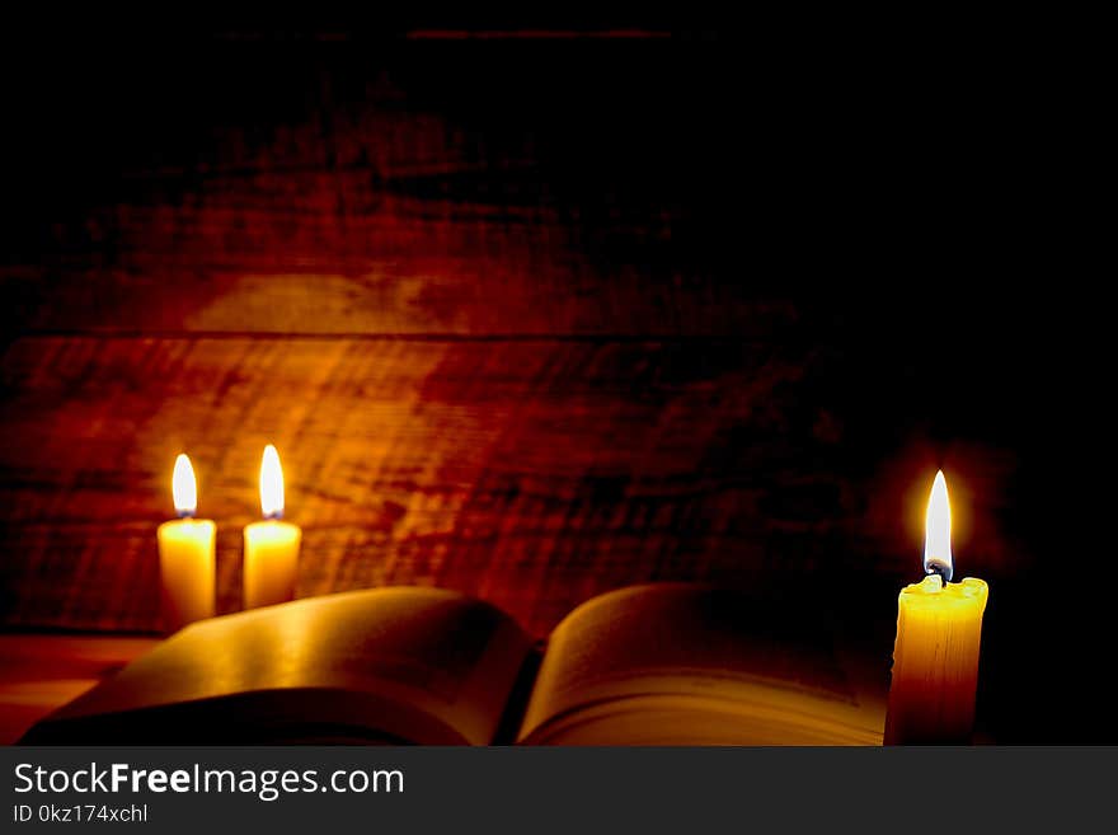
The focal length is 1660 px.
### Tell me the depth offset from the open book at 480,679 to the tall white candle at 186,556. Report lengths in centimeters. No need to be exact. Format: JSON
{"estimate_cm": 8}

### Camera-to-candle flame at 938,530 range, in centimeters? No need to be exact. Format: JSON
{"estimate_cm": 44}

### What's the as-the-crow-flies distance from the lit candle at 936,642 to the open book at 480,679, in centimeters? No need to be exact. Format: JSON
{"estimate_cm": 15}

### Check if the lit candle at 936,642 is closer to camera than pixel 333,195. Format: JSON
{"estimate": true}

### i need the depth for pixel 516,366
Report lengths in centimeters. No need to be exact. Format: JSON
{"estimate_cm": 65}

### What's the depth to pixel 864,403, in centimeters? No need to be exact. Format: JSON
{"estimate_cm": 64}

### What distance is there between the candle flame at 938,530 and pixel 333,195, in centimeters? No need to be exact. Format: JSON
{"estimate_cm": 31}

